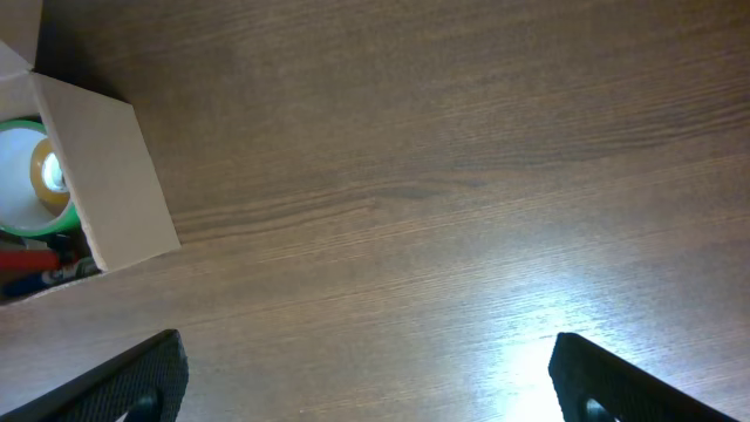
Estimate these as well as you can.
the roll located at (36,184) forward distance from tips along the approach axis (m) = 0.236
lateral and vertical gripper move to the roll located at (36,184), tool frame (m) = 0.296 to the left, then 0.046 down
